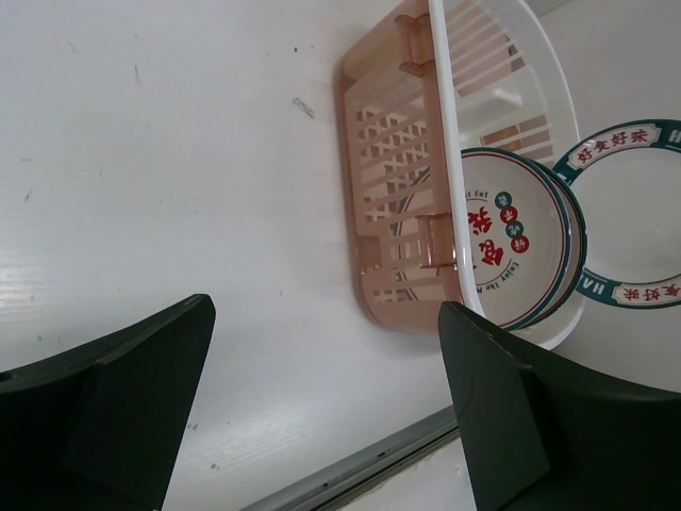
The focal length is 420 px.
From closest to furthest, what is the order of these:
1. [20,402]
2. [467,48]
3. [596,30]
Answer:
[20,402] < [467,48] < [596,30]

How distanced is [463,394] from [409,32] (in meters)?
0.337

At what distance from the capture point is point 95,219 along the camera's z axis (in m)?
0.305

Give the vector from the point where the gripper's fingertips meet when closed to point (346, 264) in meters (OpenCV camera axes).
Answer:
(0.013, -0.011, 0.324)

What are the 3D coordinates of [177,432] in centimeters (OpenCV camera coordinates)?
(-4.8, 5.0, 12.1)

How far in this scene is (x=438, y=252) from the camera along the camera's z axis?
346 mm

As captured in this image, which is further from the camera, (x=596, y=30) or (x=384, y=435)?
(x=596, y=30)

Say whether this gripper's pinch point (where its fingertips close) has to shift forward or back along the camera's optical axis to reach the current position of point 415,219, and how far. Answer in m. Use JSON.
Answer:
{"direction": "forward", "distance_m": 0.232}

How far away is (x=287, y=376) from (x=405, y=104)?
28.2 centimetres

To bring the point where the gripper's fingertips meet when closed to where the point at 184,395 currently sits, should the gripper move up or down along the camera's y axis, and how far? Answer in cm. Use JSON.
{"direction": "down", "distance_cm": 2.5}

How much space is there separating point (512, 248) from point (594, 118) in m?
0.558

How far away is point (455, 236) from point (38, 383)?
311mm

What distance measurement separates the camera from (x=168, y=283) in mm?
338

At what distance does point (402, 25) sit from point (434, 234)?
0.185m

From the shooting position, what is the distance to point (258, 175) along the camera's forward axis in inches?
16.09

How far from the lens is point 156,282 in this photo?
0.331 metres

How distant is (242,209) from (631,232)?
0.395m

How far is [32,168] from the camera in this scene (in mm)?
283

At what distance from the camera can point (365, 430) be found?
1.528ft

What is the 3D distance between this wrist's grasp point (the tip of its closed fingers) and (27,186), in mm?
252

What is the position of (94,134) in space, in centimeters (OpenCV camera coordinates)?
(-18.5, -9.4, 31.2)

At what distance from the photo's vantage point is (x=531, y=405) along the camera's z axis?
77 mm

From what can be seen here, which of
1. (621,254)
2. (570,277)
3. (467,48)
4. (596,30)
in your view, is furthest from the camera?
(596,30)

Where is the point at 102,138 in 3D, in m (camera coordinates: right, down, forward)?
(-0.181, -0.092, 0.315)

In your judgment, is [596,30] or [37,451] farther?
[596,30]

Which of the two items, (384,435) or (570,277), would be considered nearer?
(570,277)

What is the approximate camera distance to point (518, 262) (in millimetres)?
420
